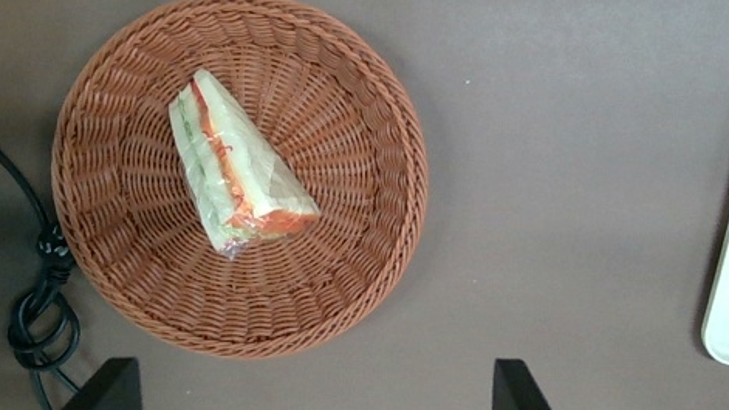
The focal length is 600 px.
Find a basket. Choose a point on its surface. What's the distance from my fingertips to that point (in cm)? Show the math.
Where the fingertips would meet: pixel (321, 368), depth ~ 16.3 cm
Basket: pixel (322, 98), depth ~ 49.5 cm
Forward = object depth - fingertip depth = 49.5 - 16.3 = 33.2 cm
Right of the fingertips ~ -2.4 cm
Down from the fingertips ~ -11.7 cm
Total distance = sqrt(forward**2 + right**2 + down**2) = sqrt(33.2**2 + (-2.4)**2 + (-11.7)**2) = 35.3 cm
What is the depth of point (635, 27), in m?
0.506
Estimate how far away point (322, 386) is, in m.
0.565
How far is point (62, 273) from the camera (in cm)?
51.5
